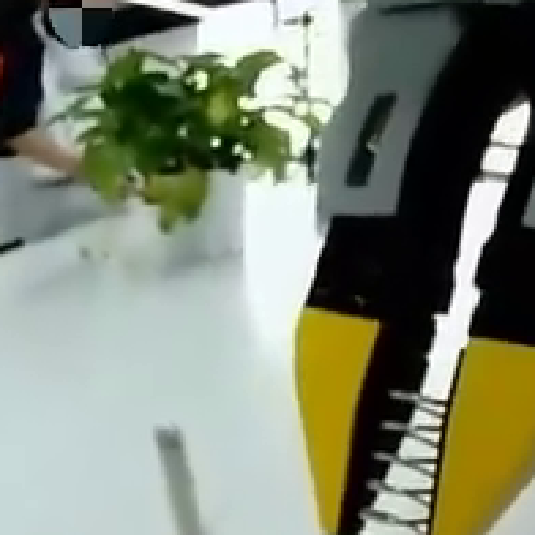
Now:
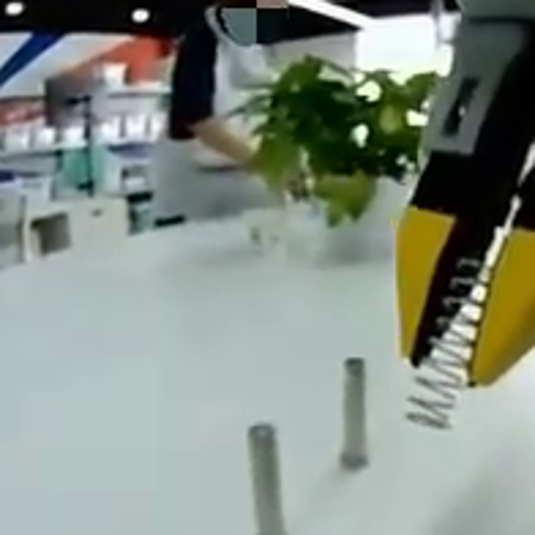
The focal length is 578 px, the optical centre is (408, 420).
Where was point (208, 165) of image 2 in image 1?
[42, 180]
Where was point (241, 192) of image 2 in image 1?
[73, 206]
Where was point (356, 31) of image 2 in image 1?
[194, 23]
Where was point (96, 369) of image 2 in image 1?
out of view
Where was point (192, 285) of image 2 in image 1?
[23, 320]
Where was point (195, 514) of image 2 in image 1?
out of view
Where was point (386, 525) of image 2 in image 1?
out of view
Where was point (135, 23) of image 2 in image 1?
out of view
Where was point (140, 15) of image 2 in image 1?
out of view
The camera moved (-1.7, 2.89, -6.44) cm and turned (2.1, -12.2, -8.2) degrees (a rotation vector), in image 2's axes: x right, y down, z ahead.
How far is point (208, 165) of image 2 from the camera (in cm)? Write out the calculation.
Match in image 1: (42, 180)
Lens distortion: too large to triangulate
Estimated depth ≈ 144.8 cm
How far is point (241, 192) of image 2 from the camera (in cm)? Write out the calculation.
Match in image 1: (73, 206)
Lens distortion: too large to triangulate
Estimated depth ≈ 149.1 cm
